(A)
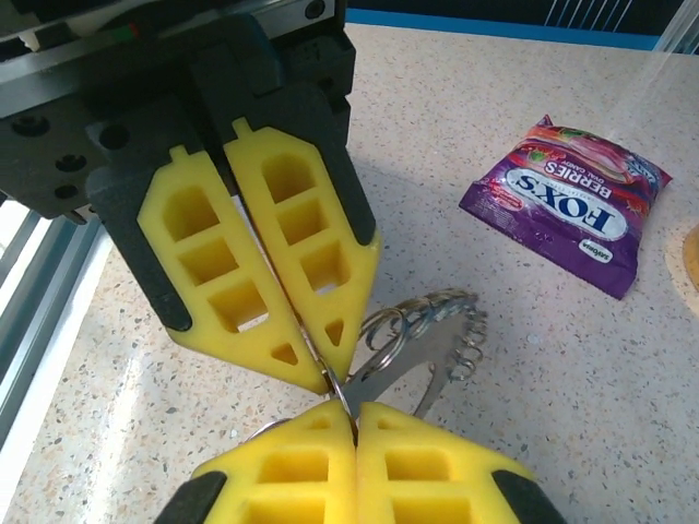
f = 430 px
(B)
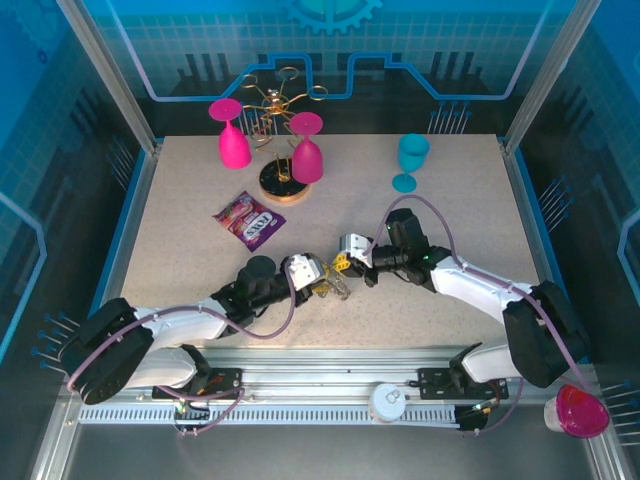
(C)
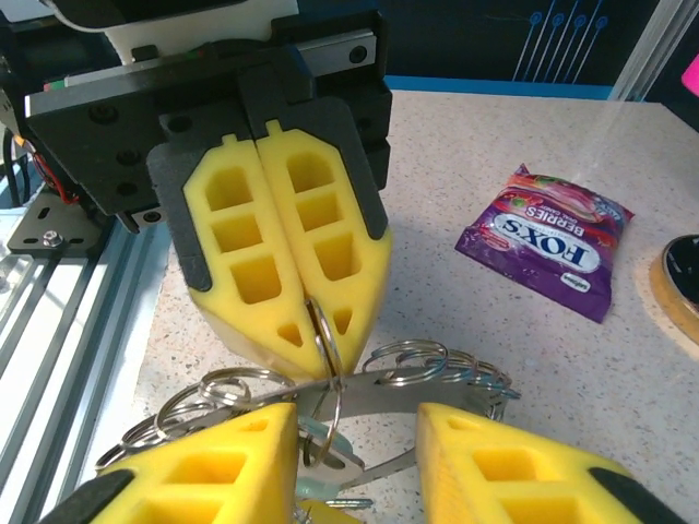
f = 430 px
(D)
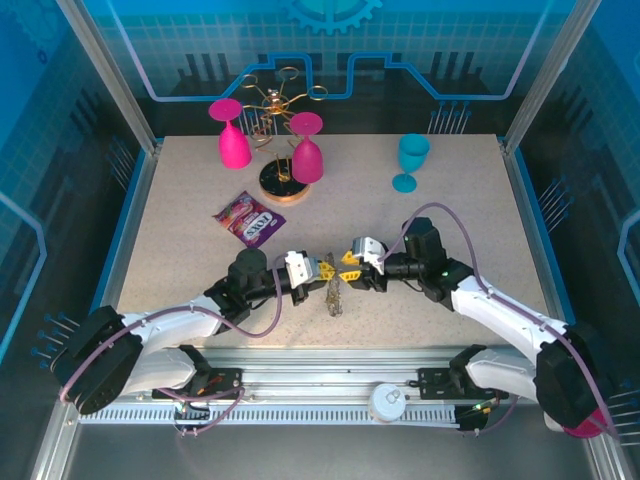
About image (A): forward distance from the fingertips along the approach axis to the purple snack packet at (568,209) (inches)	9.7
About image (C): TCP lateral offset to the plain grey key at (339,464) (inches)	left by 0.2
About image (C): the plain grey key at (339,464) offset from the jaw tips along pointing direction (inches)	0.2
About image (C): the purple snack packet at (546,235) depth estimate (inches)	15.3
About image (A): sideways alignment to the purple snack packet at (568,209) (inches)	right by 6.5
